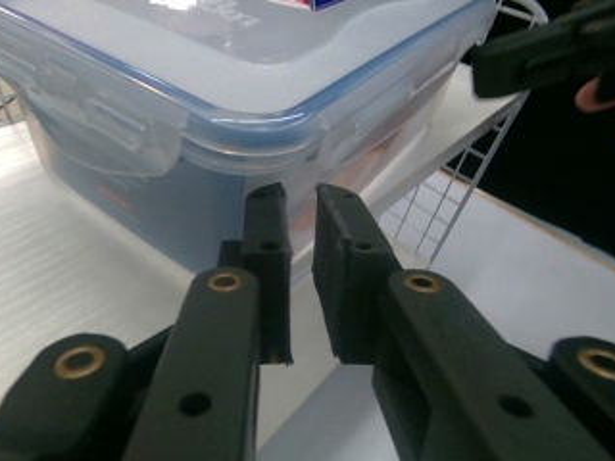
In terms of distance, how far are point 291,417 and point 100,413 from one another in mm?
275

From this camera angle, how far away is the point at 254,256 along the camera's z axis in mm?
83

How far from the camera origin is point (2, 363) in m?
0.289

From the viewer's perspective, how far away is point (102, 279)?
351 mm

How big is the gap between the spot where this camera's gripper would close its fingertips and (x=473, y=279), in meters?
0.378

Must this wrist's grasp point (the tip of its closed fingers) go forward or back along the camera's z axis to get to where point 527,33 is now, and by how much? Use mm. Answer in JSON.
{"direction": "forward", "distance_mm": 83}

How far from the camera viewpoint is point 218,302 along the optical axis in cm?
6.8

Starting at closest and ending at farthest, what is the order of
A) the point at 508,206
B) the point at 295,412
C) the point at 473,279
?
the point at 295,412
the point at 473,279
the point at 508,206

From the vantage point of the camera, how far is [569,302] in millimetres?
448

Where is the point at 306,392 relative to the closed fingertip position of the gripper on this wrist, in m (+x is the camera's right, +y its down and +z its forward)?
(-0.001, 0.118, 0.198)

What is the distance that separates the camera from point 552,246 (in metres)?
0.509

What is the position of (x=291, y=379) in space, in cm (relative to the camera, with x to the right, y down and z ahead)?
(-1.3, 11.3, 31.5)

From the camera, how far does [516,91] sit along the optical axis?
0.664ft

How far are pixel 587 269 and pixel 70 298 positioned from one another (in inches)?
21.02

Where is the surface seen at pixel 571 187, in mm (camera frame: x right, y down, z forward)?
(396, -65, 661)

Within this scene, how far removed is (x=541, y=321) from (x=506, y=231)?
126mm

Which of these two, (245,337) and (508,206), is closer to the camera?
(245,337)

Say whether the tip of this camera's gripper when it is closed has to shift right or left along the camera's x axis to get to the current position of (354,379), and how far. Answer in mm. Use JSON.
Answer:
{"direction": "right", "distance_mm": 37}

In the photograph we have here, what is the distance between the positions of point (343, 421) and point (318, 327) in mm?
74

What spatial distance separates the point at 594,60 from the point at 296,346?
0.257m

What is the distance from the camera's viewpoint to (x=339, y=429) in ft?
1.019

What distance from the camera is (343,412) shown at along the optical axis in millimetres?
320

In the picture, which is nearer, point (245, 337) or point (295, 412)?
point (245, 337)

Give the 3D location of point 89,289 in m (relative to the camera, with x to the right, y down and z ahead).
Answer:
(-0.188, 0.051, 0.343)

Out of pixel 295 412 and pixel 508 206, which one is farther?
pixel 508 206

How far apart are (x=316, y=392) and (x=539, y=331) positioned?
0.232 m

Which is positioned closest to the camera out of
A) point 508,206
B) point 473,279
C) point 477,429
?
point 477,429
